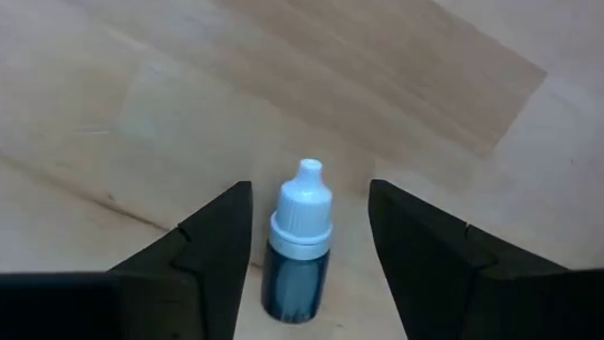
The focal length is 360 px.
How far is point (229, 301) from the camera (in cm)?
7.9
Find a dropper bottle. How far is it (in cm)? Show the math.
Pixel: (300, 236)
Opposite edges: (270, 236), (329, 245)
Size in the image = sqrt((329 - 270)^2 + (245 - 236)^2) = 60 px
Actual size ≈ 1.7 cm
Distance from the camera = focal length * actual size / size in the image = 360 * 1.7 / 60 = 10.2 cm
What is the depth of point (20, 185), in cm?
10.5
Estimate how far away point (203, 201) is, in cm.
11.1
